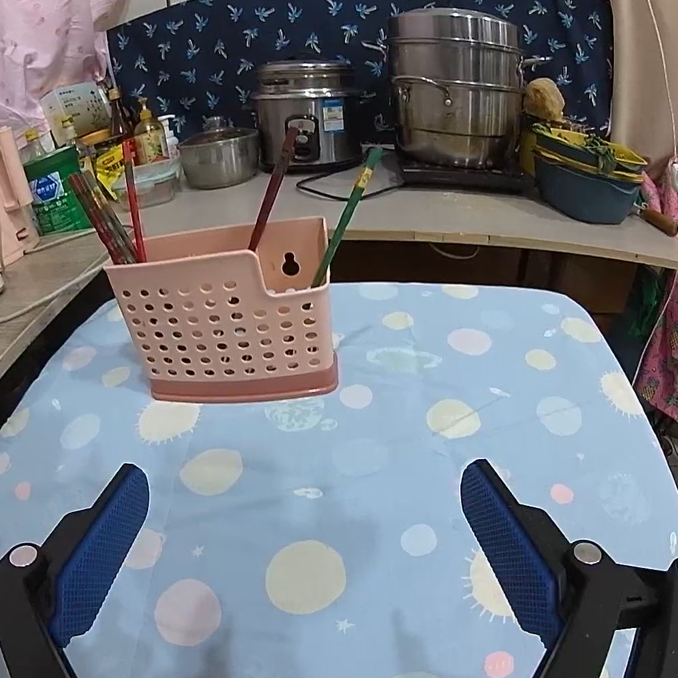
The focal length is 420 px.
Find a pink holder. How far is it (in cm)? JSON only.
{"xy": [223, 321], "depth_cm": 33.3}
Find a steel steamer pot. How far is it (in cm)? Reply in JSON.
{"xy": [456, 65], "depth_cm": 56.6}
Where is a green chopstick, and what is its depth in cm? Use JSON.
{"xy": [375, 153], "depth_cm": 30.5}
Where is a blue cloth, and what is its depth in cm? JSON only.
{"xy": [304, 610], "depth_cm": 22.6}
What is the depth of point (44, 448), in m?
0.348
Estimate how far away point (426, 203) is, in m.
0.677
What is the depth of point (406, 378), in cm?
38.3
